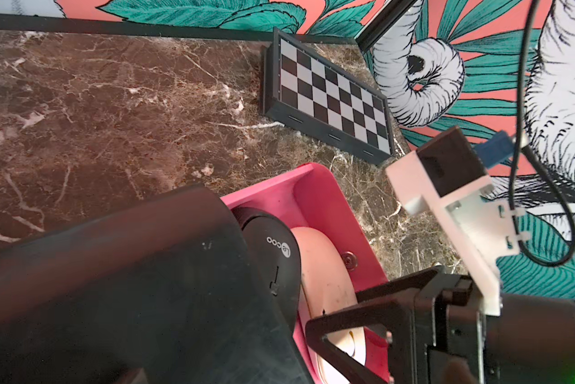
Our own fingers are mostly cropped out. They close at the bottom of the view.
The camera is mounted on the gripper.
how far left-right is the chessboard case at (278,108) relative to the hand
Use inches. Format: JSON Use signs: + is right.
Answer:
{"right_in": -0.8}
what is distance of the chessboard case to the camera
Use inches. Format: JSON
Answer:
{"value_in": 16.3}
